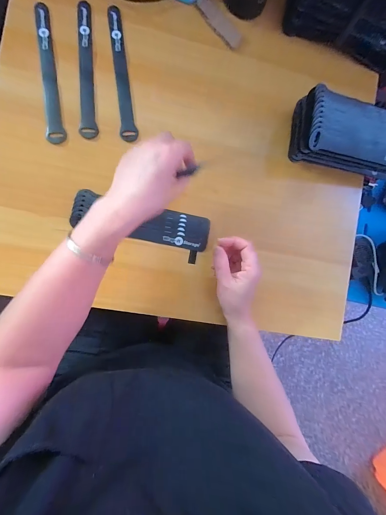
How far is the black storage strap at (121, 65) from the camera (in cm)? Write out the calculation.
Opposite edges: (115, 6), (130, 143)
Actual size ~ 20.6 cm
Size in the image = sqrt((130 - 115)**2 + (143 - 6)**2) = 138 px
Focal length ~ 240 px
Depth = focal length * actual size / size in the image = 240 * 20.6 / 138 = 35.8 cm
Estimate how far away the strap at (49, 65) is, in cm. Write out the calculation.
Opposite edges: (42, 2), (56, 145)
Actual size ~ 20.6 cm
Size in the image = sqrt((56 - 42)**2 + (145 - 2)**2) = 144 px
Depth = focal length * actual size / size in the image = 240 * 20.6 / 144 = 34.3 cm
